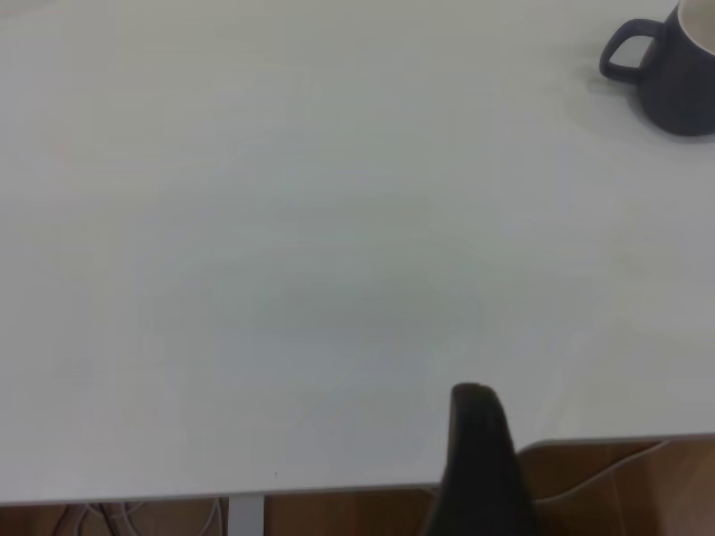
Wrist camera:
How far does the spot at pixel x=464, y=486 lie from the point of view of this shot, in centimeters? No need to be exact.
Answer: 10 cm
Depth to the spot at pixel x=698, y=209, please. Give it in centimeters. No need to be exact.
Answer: 53 cm
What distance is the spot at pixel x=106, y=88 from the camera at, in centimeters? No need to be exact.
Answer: 59 cm
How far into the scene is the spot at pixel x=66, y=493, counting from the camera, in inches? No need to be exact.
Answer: 18 in
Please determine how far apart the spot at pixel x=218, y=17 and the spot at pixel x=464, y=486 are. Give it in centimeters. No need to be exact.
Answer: 61 cm
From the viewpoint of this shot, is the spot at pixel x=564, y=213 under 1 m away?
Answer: Yes
